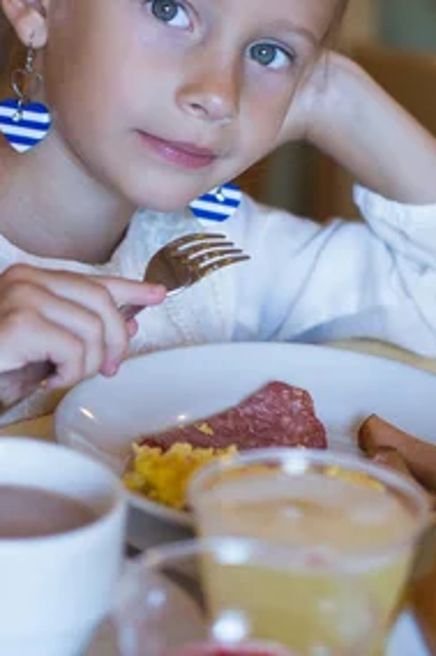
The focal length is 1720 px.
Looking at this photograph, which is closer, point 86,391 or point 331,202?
point 86,391

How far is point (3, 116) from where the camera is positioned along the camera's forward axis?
1.43m

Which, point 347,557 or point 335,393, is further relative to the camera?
point 335,393

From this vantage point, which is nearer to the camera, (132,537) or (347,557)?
(347,557)

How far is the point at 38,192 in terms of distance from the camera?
147cm

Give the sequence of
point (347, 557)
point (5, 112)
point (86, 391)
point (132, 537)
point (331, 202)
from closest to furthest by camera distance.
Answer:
point (347, 557)
point (132, 537)
point (86, 391)
point (5, 112)
point (331, 202)

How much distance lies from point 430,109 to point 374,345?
1.04m

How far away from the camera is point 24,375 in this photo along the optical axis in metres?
1.03

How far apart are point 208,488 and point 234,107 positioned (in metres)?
0.54

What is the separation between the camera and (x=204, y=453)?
104cm

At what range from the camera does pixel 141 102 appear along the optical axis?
133 centimetres

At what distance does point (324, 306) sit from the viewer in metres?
1.52

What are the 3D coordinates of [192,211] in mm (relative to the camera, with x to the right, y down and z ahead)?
(-22, -102, 1505)

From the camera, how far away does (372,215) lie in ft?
5.18

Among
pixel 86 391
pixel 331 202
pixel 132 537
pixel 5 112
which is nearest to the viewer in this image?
pixel 132 537

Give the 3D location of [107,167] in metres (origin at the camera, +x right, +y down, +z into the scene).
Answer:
(-0.09, -0.13, 1.37)

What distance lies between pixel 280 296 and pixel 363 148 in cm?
15

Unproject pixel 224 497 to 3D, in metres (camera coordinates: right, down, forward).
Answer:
(0.00, 0.08, 0.83)

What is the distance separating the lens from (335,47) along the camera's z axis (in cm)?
171

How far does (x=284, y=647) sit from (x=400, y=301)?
2.45 ft

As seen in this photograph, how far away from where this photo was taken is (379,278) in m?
1.50

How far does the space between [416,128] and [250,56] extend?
26 cm

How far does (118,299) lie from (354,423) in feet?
0.65
